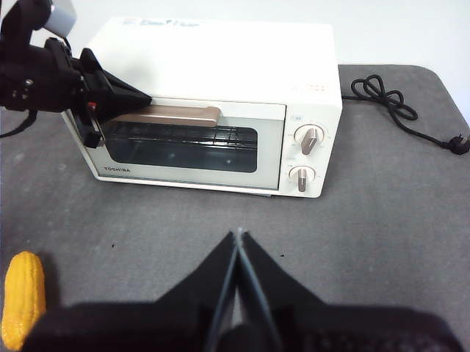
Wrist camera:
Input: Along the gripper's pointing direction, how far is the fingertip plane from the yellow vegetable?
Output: approximately 20.7 centimetres
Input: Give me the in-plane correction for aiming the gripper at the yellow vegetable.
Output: left 26.0 centimetres, then down 20.9 centimetres
